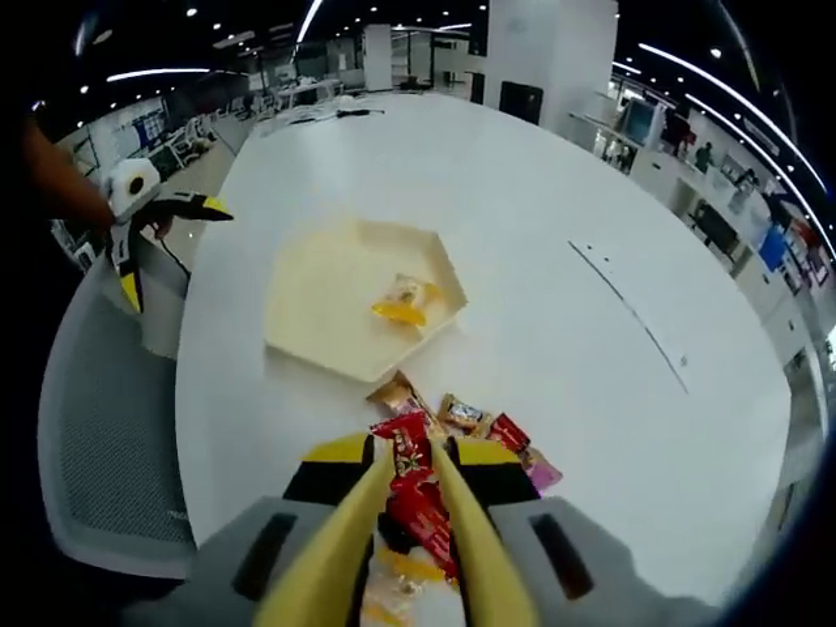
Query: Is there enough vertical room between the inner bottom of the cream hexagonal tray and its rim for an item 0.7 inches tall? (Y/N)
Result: Y.
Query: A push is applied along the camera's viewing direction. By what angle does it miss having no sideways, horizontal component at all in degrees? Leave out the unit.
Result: 37
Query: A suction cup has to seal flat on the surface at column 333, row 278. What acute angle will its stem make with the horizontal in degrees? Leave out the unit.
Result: 89
